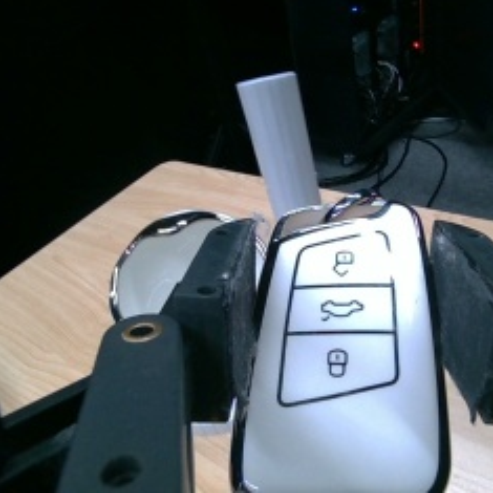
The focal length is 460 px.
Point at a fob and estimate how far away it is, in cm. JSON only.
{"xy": [340, 420], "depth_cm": 8.3}
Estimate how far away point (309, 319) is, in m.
0.095
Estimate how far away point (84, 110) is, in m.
1.235
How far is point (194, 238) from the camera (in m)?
0.352
